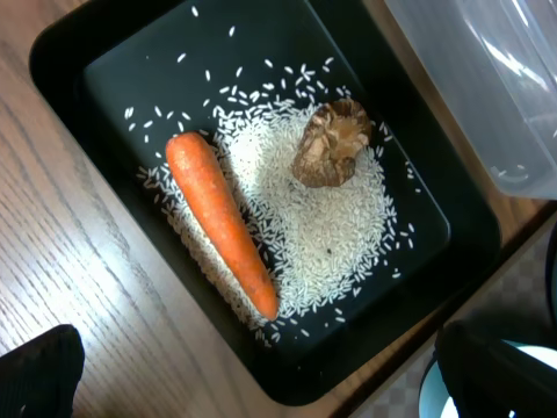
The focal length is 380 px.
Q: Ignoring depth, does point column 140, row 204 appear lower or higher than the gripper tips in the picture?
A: higher
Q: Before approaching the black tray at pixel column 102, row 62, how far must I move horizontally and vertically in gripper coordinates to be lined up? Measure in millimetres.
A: 104mm to the left and 51mm up
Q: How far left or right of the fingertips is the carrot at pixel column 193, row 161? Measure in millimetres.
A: 40mm to the left
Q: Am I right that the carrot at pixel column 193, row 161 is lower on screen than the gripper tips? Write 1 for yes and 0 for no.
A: 0
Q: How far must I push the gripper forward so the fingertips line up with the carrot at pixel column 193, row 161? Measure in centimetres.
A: 14.4cm
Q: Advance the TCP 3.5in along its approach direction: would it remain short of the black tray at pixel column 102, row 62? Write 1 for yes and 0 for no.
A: 1
